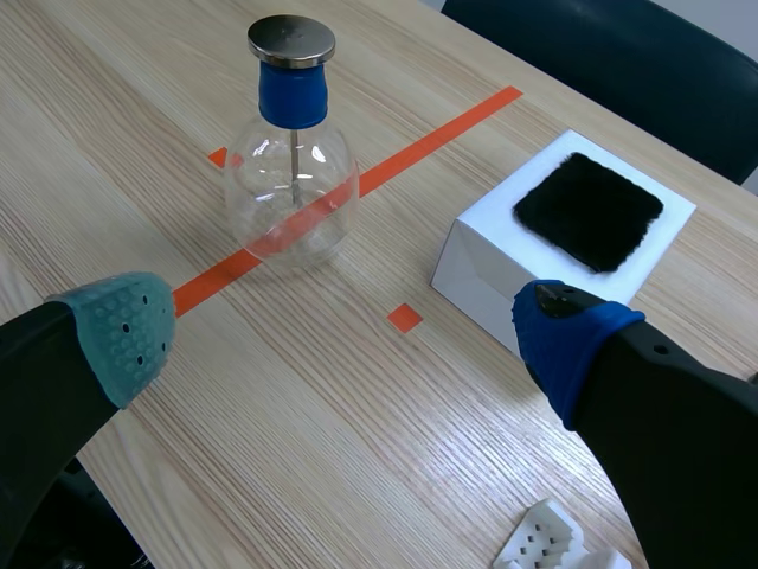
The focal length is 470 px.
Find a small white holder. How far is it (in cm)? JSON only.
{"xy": [490, 257], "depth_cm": 29.5}
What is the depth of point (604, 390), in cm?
8.8
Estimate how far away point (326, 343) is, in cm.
32.0
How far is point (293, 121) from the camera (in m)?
0.268
